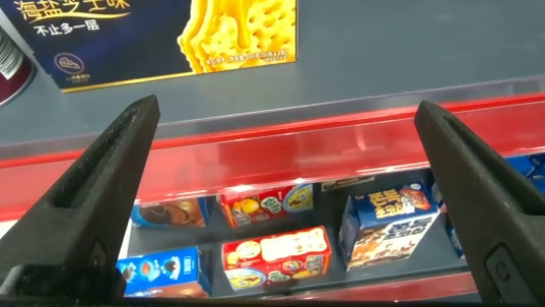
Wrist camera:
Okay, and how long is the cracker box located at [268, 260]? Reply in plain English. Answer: 14 centimeters, roughly.
